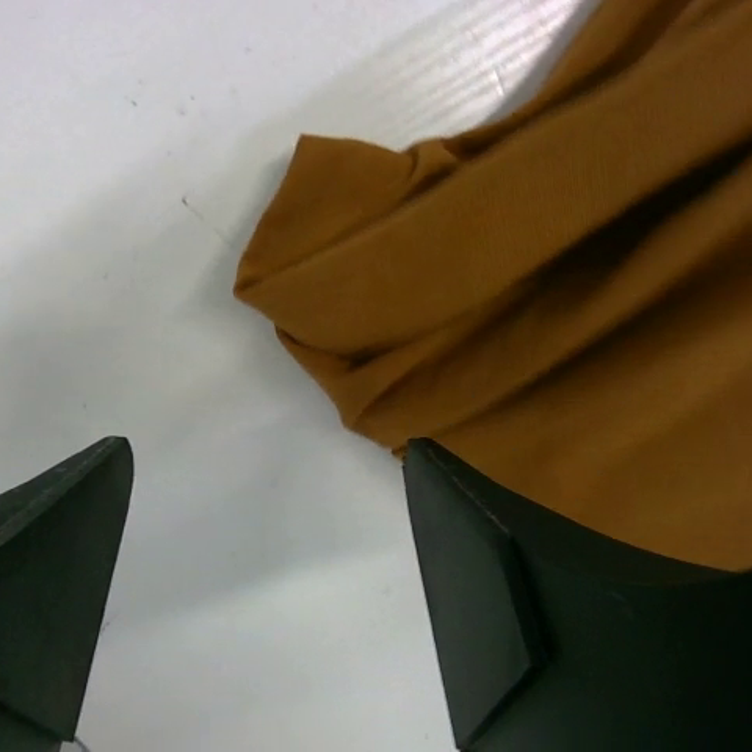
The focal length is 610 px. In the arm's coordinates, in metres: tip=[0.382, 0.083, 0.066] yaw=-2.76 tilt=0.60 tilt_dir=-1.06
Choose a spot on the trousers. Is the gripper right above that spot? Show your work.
Trousers: at (538, 314)
Spot straight below the gripper: (290, 381)
Error right in the image ≈ 0.077 m
Error up in the image ≈ 0.025 m
Image right, in the arm's axes = (cos(yaw), sin(yaw)) = (cos(-2.76), sin(-2.76)) = (-0.928, -0.372)
Image up, in the arm's axes = (-sin(yaw), cos(yaw)) = (0.372, -0.928)
Move = error right × image right + error up × image up = 0.077 × (-0.928, -0.372) + 0.025 × (0.372, -0.928) = (-0.062, -0.052) m
Target = tip + move = (0.382, 0.083) + (-0.062, -0.052) = (0.320, 0.031) m
Length of the move = √((-0.062)² + (-0.052)²) = 0.081 m
Lined up (within 0.02 m)? 0.081 ≥ 0.02, so no
